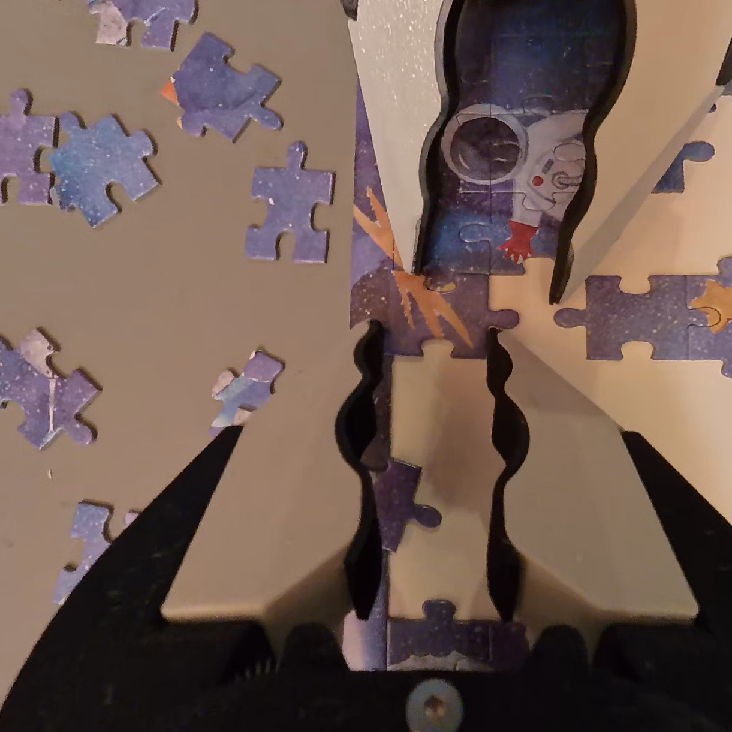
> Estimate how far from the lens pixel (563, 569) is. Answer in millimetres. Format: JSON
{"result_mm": 64}
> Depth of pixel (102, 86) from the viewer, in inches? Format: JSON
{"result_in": 7.5}
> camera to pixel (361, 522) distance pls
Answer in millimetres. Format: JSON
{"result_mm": 75}
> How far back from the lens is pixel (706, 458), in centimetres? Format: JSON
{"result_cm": 13.3}
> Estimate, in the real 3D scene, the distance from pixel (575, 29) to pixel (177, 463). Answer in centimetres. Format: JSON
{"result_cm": 19.6}
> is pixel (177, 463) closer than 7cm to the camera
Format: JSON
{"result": false}
